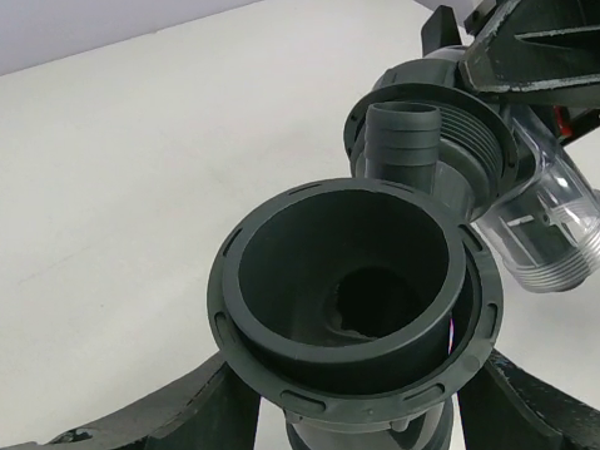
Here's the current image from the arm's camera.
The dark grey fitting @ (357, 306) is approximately 6.1 cm in width.
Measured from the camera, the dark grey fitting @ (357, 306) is 15.4 cm away.
